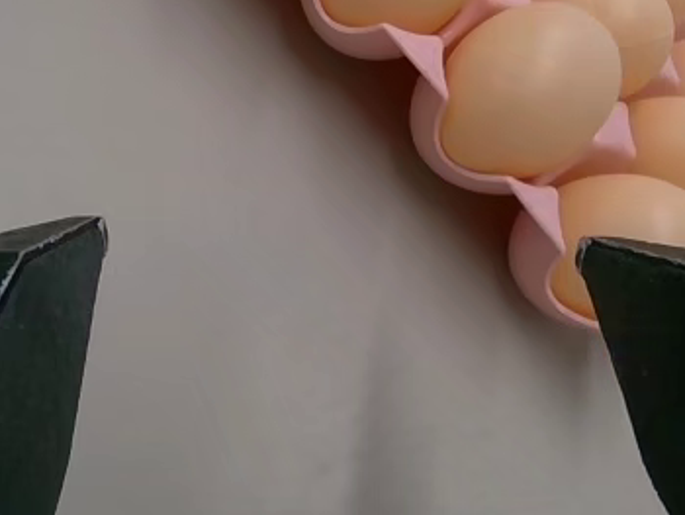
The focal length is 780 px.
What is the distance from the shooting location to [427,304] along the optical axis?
0.189m

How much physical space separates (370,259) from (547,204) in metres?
0.043

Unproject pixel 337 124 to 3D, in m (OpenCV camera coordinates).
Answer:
(-0.001, -0.034, 0.198)

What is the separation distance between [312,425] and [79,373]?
7.4cm

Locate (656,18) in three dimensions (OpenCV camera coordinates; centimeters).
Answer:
(8.4, -6.4, 20.8)

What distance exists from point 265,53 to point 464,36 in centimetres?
5.1

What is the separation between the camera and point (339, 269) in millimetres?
179

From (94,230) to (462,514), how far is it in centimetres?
11.0

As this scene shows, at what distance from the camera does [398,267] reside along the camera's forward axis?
0.189 meters

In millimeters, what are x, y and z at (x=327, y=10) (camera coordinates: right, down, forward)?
(-4, -59, 180)

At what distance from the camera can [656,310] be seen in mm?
87

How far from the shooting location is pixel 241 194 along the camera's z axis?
0.172 meters

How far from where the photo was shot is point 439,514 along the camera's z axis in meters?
0.167

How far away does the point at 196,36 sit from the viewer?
183 mm

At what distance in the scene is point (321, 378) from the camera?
0.540 feet

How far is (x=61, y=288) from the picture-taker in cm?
8.2
